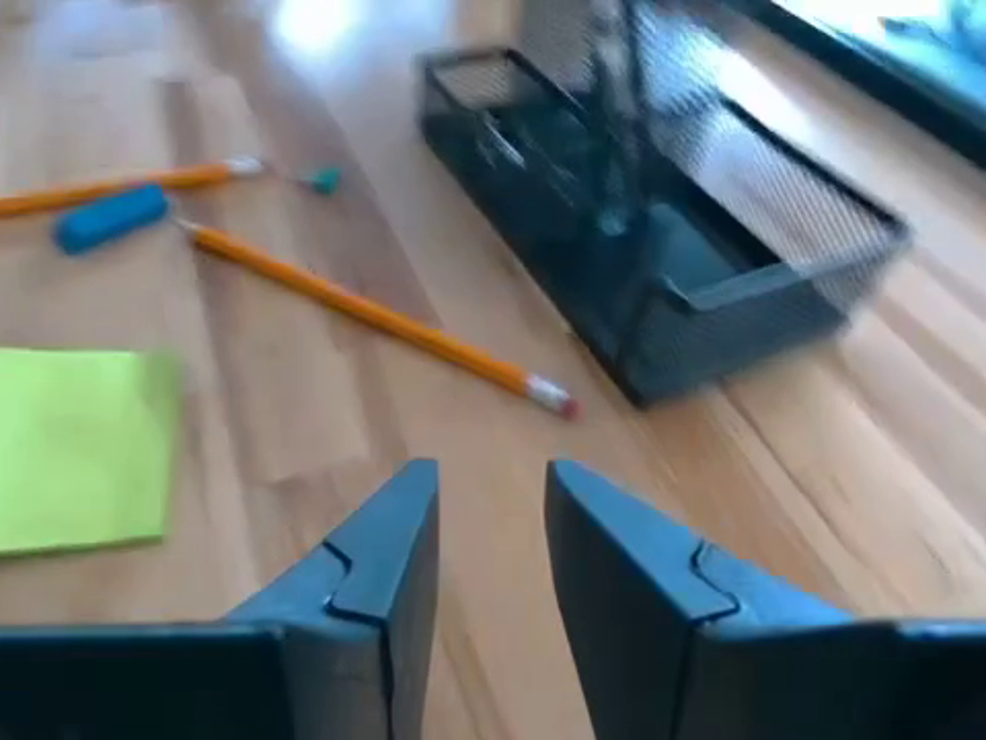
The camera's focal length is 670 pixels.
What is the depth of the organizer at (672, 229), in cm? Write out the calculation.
Physical span ~ 11.4 cm
Opposite edges: (529, 272), (741, 105)
Apparent span = sqrt((741 - 529)**2 + (272 - 105)**2) = 270 px
Distance = focal length * physical span / apparent span = 670 * 11.4 / 270 = 28.3 cm
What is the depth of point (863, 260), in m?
0.23
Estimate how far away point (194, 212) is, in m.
0.30
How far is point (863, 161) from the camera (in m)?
0.36
